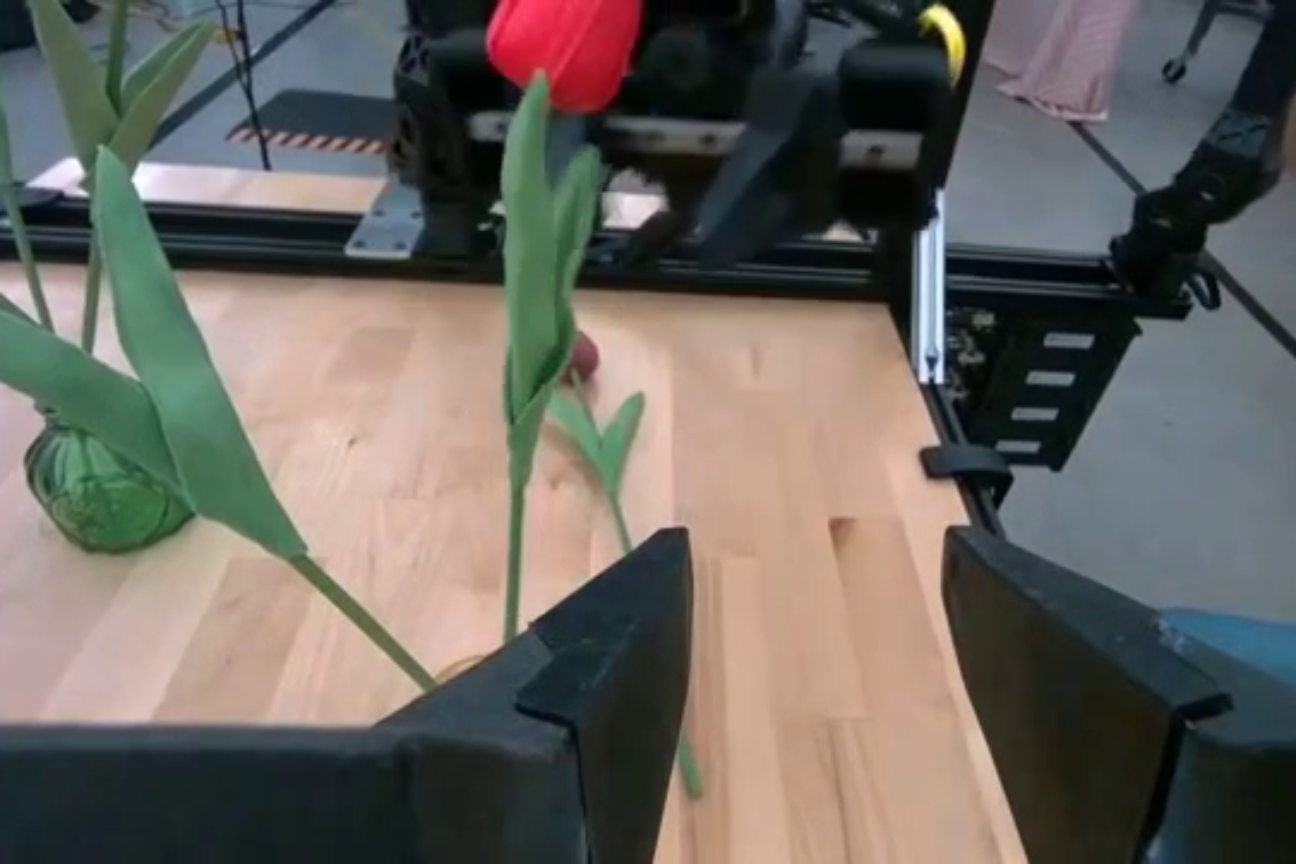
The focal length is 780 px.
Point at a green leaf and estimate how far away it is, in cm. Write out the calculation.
Pixel: (226, 490)
Opposite edges: (94, 201), (255, 542)
Apparent size = sqrt((255 - 94)^2 + (542 - 201)^2) = 377 px
Actual size ≈ 8.5 cm
Distance = focal length * actual size / apparent size = 780 * 8.5 / 377 = 17.6 cm
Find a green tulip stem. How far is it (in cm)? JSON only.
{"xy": [610, 493], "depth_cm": 47.1}
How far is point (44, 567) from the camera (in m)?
0.396
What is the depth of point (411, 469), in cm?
47.6
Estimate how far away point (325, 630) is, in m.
0.388
